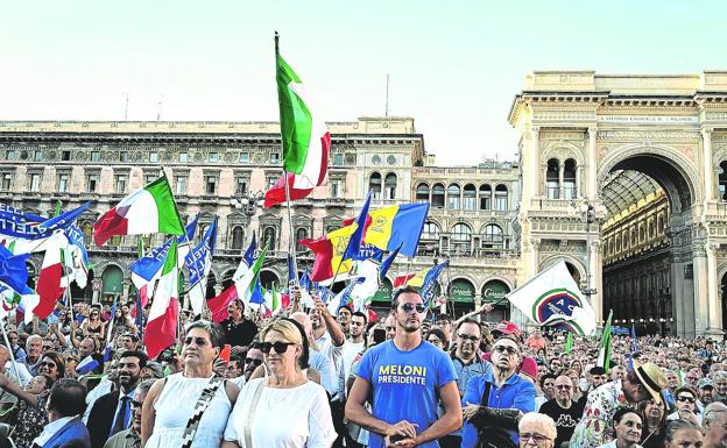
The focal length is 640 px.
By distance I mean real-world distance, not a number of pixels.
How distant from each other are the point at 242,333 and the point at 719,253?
41.8 m

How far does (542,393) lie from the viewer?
27.5 ft

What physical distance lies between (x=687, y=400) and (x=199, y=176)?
48.1 metres

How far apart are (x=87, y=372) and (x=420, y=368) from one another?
20.1ft

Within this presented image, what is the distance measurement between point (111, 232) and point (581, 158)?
38.9m

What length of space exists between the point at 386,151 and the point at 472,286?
1227 cm

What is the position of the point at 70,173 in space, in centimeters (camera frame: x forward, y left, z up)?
(5319, 2417, 413)

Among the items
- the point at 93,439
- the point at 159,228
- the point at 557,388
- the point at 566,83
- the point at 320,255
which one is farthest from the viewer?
the point at 566,83

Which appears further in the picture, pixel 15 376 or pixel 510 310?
pixel 510 310

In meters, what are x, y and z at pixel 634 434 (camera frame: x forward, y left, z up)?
(4.90, -2.06, -1.60)

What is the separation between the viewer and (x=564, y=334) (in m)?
31.3

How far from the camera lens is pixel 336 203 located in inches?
1957

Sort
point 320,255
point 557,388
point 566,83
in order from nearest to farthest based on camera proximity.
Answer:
point 557,388 → point 320,255 → point 566,83

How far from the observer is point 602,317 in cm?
4659

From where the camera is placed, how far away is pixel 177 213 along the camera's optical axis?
9.77 m

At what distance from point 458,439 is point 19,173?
189ft

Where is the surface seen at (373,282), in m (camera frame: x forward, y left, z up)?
(17.36, -0.27, -1.57)

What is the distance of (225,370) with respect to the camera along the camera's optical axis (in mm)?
6465

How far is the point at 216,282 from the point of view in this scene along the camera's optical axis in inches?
1937

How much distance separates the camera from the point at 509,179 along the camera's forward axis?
1993 inches

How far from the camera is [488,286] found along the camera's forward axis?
4625 cm

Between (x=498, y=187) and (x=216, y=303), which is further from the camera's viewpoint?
(x=498, y=187)

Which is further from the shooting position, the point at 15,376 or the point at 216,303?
the point at 216,303
